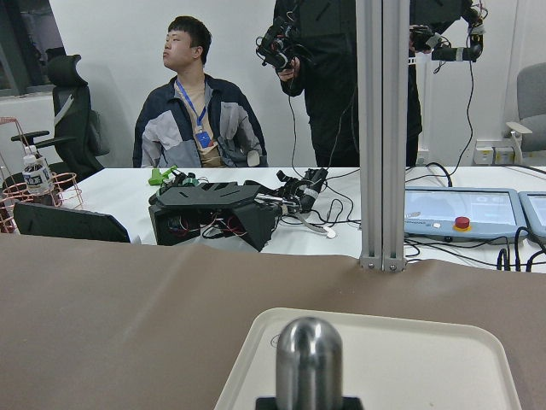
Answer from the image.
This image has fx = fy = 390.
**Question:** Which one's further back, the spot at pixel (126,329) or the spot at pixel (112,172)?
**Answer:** spot at pixel (112,172)

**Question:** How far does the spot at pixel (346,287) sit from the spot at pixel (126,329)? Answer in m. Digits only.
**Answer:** 0.333

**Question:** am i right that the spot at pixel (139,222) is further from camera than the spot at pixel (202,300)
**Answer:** Yep.

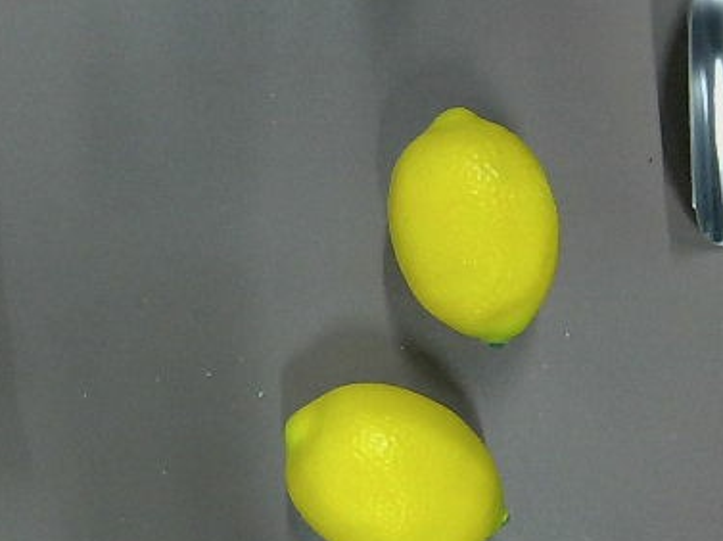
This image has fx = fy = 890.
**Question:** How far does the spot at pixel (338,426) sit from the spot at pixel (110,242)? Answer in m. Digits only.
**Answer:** 0.132

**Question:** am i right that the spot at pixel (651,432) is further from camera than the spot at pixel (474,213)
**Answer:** Yep.

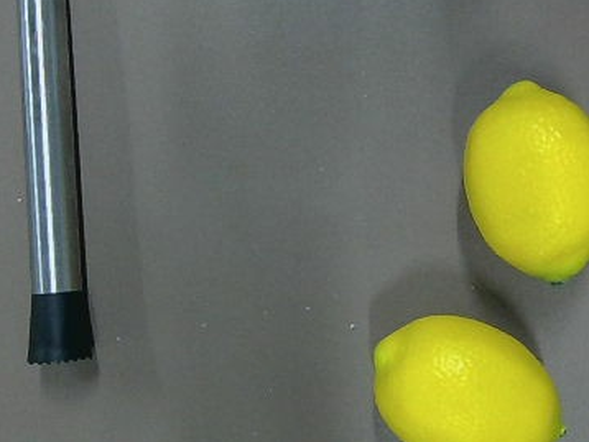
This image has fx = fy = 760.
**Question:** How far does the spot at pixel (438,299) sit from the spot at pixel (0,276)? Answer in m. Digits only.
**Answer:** 0.233

